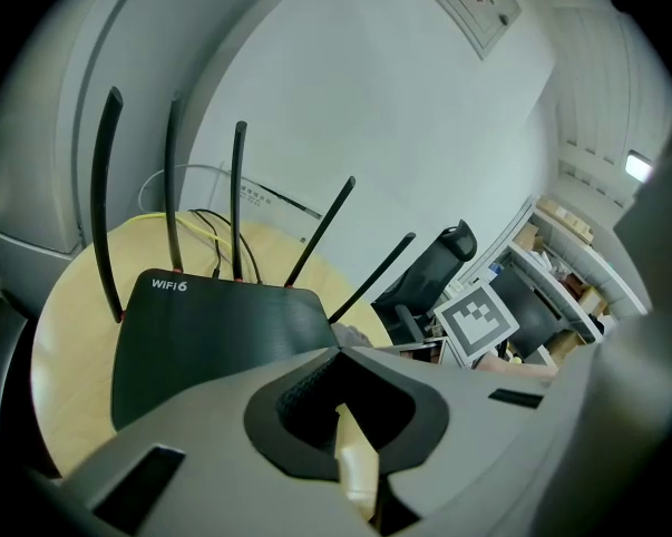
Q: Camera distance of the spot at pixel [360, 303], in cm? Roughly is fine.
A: Around 43 cm.
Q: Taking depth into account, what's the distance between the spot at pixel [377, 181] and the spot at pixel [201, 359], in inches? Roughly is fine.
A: Estimated: 22 in.
